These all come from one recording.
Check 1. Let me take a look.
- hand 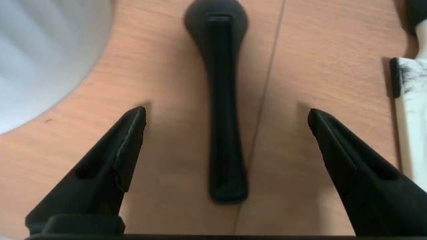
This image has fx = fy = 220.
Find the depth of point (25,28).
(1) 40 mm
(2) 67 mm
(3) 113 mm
3
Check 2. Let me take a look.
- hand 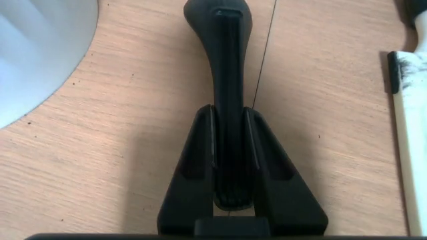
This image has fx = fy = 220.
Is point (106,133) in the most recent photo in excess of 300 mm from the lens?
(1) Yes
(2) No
2
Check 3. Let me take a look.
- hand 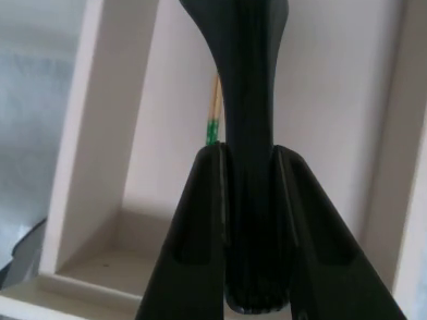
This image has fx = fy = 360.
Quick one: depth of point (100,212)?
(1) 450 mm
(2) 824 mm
1
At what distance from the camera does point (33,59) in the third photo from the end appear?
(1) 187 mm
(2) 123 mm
2
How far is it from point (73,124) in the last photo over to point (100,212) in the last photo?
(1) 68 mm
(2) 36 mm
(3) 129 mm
3
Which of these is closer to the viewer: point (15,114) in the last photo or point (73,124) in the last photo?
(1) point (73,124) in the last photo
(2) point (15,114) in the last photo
1
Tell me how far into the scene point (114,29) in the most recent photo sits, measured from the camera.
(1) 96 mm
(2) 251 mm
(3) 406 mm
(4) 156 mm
3
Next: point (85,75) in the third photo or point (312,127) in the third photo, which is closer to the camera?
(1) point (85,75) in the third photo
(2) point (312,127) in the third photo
1
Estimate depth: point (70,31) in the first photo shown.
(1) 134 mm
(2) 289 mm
1
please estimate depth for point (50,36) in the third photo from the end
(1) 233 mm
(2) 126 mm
2
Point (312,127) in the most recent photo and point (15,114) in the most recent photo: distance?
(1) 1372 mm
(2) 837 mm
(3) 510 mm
2
